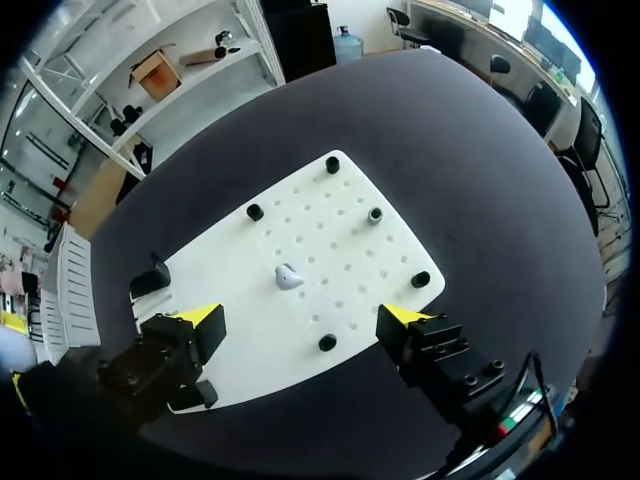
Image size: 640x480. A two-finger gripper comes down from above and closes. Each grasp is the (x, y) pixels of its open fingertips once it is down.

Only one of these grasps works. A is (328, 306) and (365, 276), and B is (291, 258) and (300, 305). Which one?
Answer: B

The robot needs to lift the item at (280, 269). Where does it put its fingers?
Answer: [[281, 304], [305, 261]]

